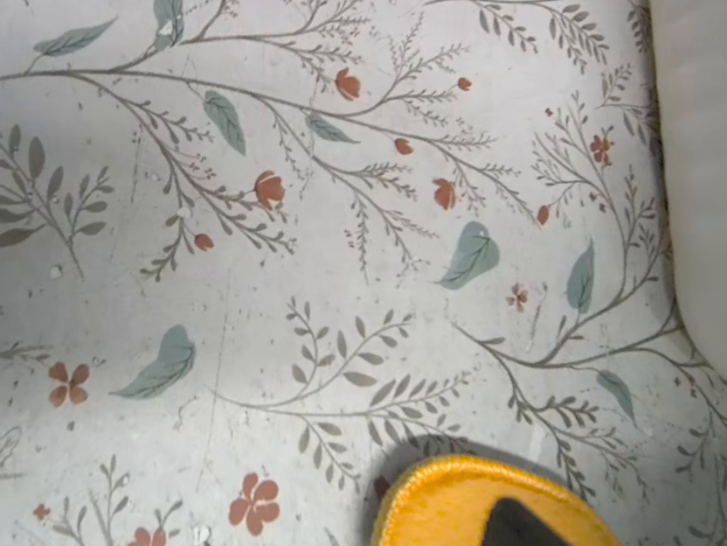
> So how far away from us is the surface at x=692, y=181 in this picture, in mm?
309 millimetres.
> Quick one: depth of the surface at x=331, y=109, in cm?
22.0 centimetres.
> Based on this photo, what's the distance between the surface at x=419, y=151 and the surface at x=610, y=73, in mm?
128 millimetres.
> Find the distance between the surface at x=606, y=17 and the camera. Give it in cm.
32.3 centimetres.
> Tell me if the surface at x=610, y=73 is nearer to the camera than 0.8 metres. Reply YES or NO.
YES.
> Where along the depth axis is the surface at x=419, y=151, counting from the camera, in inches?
9.6 inches.
